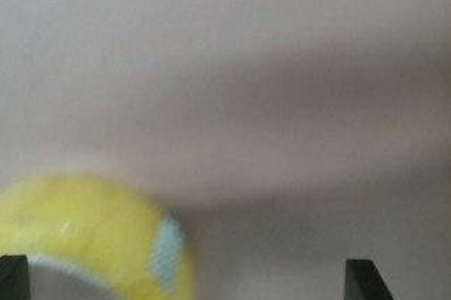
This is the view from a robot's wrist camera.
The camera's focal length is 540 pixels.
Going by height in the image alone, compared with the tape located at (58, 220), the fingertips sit lower.
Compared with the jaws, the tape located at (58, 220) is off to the left.
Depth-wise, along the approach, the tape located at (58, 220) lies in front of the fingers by 0.037 meters.
